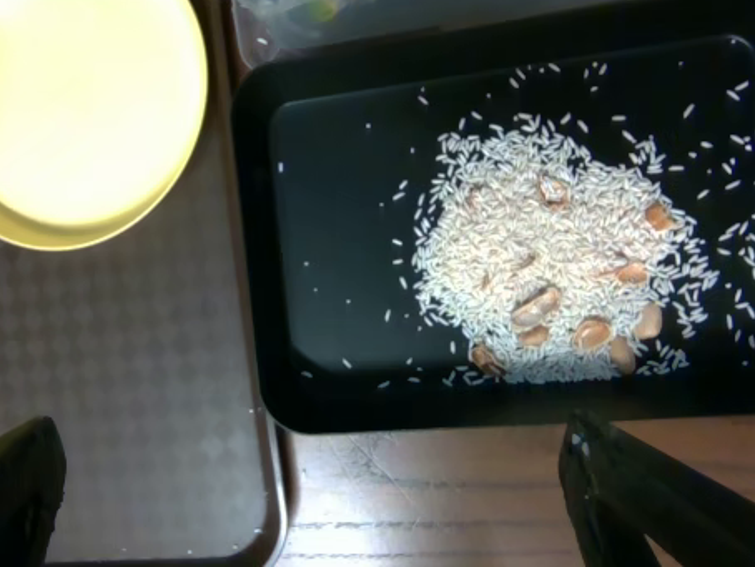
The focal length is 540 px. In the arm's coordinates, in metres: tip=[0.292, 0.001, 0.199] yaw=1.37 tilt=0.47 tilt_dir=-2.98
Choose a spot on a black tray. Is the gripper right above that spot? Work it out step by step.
Black tray: at (311, 100)
Spot straight below the gripper: (368, 331)
Error right in the image ≈ -0.032 m
Error up in the image ≈ 0.127 m
Image right, in the arm's axes = (cos(yaw), sin(yaw)) = (cos(1.37), sin(1.37)) = (0.199, 0.980)
Image up, in the arm's axes = (-sin(yaw), cos(yaw)) = (-0.980, 0.199)
Move = error right · image right + error up · image up = -0.032 · (0.199, 0.980) + 0.127 · (-0.980, 0.199) = (-0.131, -0.006) m
Target = tip + move = (0.292, 0.001) + (-0.131, -0.006) = (0.161, -0.005) m
Length of the move = √((-0.131)² + (-0.006)²) = 0.131 m
Lined up (within 0.02 m)? 0.131 ≥ 0.02, so no
